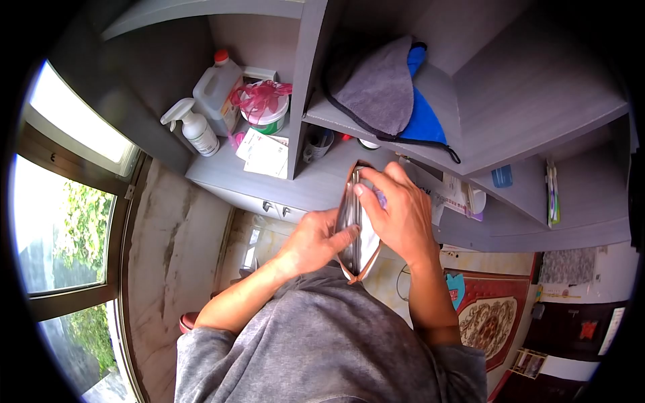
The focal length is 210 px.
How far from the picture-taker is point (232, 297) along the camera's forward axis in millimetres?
257

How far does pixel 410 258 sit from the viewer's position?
0.234m

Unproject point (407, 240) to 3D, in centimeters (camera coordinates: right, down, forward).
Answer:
(9.1, 4.7, 22.9)

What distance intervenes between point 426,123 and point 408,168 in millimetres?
381

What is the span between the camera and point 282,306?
0.819 ft

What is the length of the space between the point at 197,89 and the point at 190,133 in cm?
10.9

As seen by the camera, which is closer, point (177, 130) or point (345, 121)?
point (345, 121)

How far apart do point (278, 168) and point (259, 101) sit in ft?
0.659

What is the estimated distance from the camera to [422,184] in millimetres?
602

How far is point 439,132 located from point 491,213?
0.648 m

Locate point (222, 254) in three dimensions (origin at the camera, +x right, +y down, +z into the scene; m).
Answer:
(-0.659, 0.331, 1.102)

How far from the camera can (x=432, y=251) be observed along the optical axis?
235mm

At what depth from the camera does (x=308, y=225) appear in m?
0.259

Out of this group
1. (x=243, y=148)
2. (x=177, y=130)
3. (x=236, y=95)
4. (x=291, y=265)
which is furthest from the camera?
(x=243, y=148)

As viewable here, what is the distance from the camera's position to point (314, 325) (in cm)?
22.8

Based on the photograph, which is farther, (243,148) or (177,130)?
(243,148)

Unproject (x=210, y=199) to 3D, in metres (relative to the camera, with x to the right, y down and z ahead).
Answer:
(-0.548, 0.000, 0.835)

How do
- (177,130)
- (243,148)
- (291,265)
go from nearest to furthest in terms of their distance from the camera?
(291,265) < (177,130) < (243,148)

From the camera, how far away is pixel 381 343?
0.669 ft

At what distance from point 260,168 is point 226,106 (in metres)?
0.198

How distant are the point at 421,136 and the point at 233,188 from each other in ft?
1.594

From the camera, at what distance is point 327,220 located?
266 millimetres
